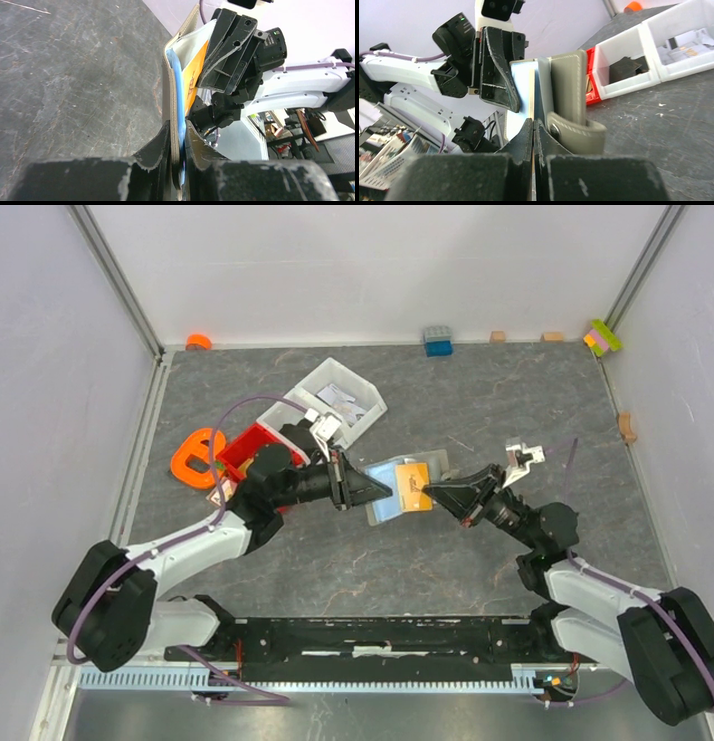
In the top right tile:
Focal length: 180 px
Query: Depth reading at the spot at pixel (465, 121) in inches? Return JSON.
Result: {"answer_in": 20.5}
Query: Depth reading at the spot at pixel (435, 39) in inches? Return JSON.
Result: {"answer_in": 12.0}
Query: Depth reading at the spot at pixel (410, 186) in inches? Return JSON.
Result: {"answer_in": 1.2}
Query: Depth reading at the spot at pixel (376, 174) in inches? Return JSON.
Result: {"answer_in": 28.0}
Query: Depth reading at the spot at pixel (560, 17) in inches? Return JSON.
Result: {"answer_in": 31.5}
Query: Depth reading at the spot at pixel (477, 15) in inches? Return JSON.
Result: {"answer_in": 10.0}
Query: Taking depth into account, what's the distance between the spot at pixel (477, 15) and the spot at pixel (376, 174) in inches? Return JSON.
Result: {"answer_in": 32.5}
